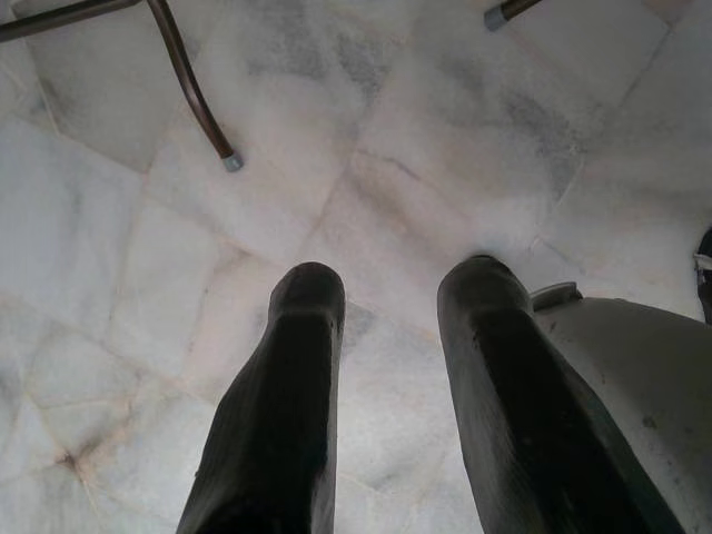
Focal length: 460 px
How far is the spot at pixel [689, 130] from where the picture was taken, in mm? 555 millimeters
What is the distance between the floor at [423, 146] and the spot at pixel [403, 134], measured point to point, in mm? 31 millimeters
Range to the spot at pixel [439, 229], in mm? 609 millimeters
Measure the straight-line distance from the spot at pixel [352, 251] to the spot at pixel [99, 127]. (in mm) 427 millimeters
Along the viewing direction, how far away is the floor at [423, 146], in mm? 605 millimeters
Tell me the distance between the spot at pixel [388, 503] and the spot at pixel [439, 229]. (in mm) 397 millimeters
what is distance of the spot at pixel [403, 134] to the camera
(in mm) 609 millimeters
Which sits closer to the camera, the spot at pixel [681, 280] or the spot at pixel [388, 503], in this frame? the spot at pixel [681, 280]
